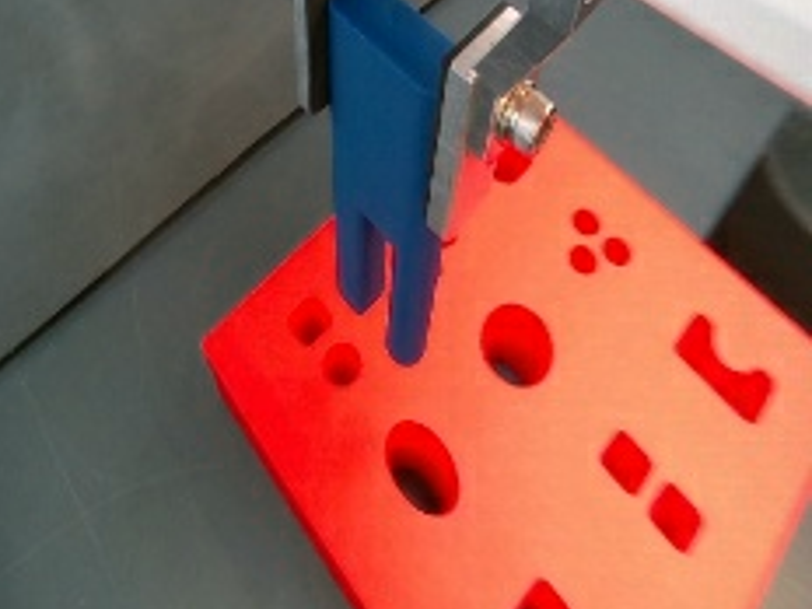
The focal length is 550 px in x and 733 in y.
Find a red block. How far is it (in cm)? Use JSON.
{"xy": [600, 453], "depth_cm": 24.8}
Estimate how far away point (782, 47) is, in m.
0.061
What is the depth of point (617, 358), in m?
0.268
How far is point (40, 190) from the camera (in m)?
0.323
